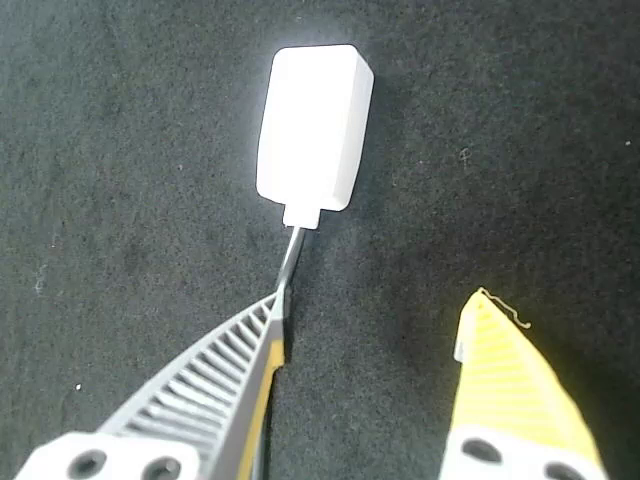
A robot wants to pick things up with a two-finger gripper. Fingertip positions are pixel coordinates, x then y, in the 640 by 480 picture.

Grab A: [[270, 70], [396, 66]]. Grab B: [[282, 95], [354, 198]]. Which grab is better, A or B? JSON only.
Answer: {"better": "A", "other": "finger_hits_object"}

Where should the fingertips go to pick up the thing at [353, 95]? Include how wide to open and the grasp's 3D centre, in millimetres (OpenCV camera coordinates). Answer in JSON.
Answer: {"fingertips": [[250, 140], [392, 151]], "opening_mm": 53, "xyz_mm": [3, -30, 156]}

